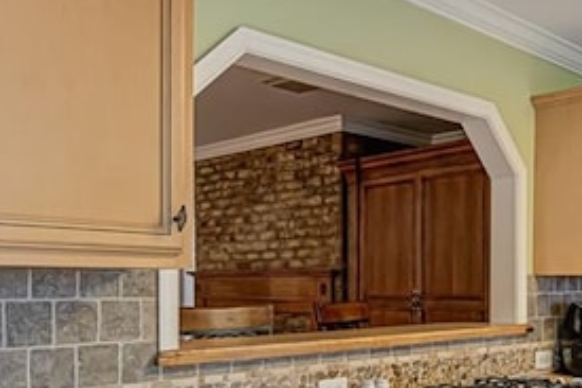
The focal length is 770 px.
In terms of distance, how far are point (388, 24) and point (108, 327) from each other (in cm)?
146

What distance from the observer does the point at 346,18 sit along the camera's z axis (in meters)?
2.66

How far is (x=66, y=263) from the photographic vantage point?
165cm

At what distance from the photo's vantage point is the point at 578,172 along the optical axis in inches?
127

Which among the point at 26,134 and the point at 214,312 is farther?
the point at 214,312

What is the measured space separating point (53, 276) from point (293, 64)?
38.7 inches

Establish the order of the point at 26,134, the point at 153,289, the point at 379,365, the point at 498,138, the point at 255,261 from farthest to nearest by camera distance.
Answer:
the point at 255,261 → the point at 498,138 → the point at 379,365 → the point at 153,289 → the point at 26,134

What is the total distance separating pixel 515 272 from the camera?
3.25 meters

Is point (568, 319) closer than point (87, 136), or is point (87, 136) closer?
point (87, 136)

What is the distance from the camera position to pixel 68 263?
165 centimetres

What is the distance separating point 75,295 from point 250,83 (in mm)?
2830

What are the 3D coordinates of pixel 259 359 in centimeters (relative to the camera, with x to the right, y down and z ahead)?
(-9, 50, 231)

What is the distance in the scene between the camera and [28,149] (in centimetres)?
162

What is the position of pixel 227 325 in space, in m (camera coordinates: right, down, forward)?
(-0.24, 0.51, 2.98)

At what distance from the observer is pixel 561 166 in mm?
3290

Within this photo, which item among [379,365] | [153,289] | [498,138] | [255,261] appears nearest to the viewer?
[153,289]

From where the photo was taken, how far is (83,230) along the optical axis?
65.5 inches

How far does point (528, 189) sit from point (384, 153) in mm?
2302

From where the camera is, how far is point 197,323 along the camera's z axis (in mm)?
2881

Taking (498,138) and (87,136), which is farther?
(498,138)

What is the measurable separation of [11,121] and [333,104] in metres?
3.67

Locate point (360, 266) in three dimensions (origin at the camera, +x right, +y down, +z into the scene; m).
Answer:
(0.49, 0.50, 5.28)

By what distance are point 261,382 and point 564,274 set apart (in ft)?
5.32
